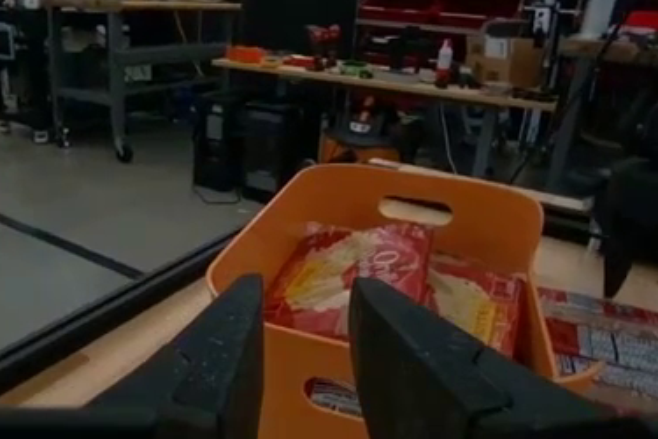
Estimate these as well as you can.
What vertical offset, in the gripper frame, lies between the basket at column 302, row 425 and the gripper's approach axis? Answer: 0.128 m down
How far ahead along the tool axis is the basket at column 302, row 425 from the TCP? Answer: about 0.113 m
